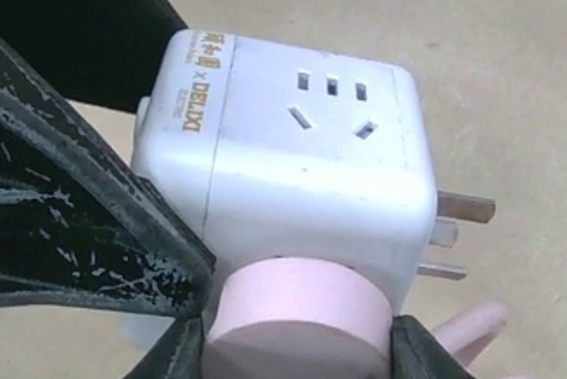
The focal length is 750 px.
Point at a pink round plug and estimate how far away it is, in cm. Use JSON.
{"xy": [294, 367], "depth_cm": 13.1}
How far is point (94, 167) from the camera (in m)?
0.118
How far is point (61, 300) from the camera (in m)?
0.134
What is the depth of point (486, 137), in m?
0.286
